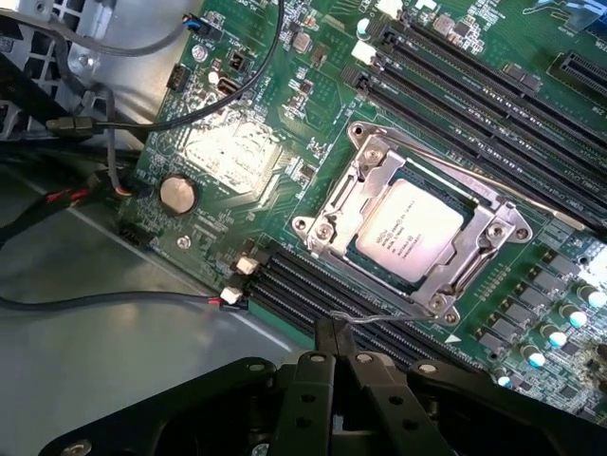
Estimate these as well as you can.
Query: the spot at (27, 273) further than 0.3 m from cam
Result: no
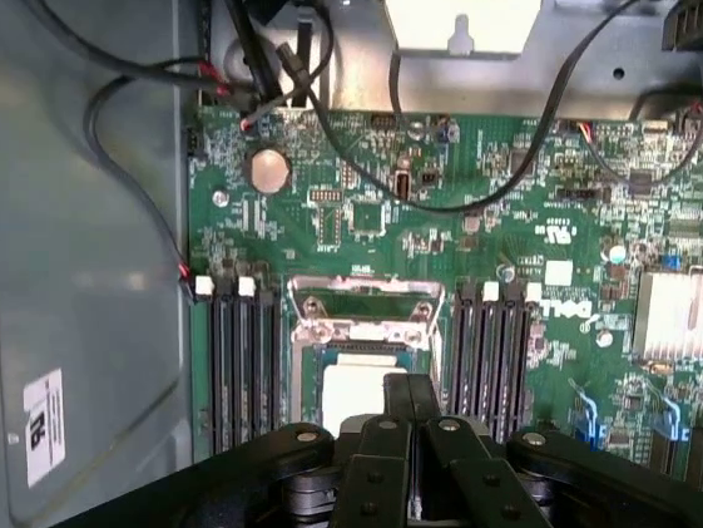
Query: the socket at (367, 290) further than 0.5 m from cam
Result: no
